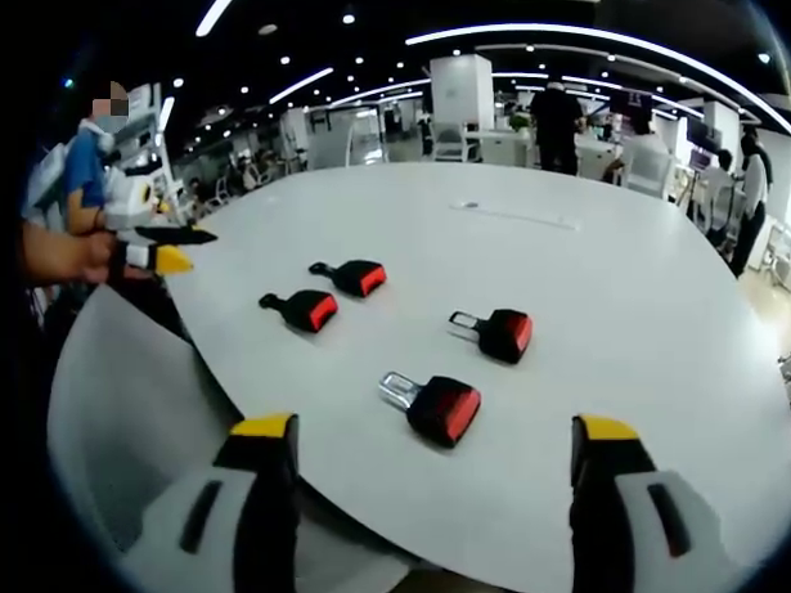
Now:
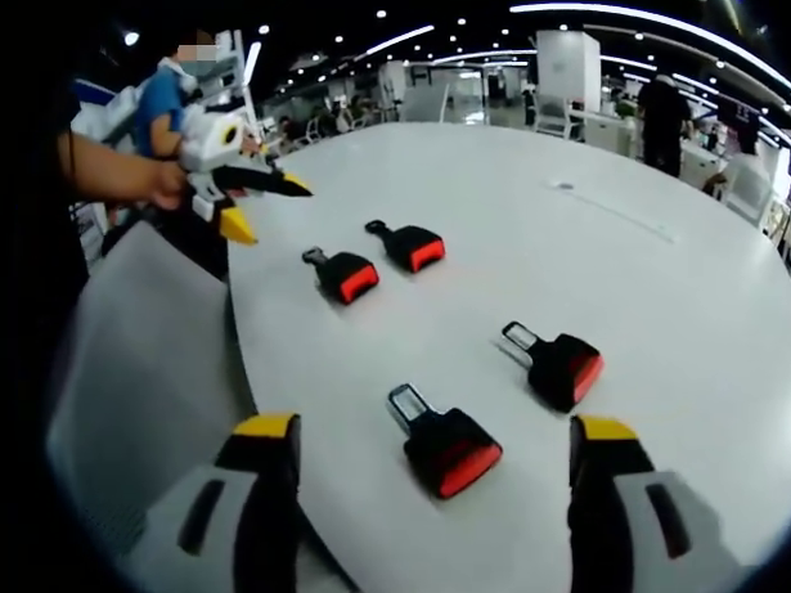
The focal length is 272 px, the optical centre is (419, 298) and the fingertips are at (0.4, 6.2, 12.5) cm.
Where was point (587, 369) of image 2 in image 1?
[520, 327]
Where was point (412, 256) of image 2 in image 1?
[361, 282]
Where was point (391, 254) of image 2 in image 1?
[340, 286]
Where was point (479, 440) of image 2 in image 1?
[463, 390]
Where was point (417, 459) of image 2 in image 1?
[418, 417]
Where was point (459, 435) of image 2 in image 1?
[445, 389]
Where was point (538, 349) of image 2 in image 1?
[480, 325]
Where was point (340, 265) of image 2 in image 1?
[302, 301]
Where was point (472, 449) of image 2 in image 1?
[461, 397]
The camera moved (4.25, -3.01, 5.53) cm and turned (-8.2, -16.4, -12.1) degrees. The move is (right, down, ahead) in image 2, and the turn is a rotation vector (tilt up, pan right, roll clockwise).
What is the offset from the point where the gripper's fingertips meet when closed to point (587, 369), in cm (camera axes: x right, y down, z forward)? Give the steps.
In image 1: (520, 327)
Lens distortion: too large to triangulate
Estimated depth ≈ 16.4 cm
Right of the camera ≈ 12.0 cm
Down from the camera ≈ 5.1 cm
From the fingertips = (right, down, depth) - fingertips = (12.0, 5.1, 16.4) - (0.4, 6.2, 12.5) = (11.6, -1.1, 3.9) cm
Between the fingers? no
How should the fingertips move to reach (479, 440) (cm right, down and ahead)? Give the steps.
In image 1: (463, 390)
Lens distortion: too large to triangulate
Estimated depth ≈ 14.3 cm
Right of the camera ≈ 3.5 cm
Down from the camera ≈ 8.4 cm
From the fingertips = (right, down, depth) - fingertips = (3.5, 8.4, 14.3) - (0.4, 6.2, 12.5) = (3.1, 2.2, 1.8) cm
Between the fingers? no
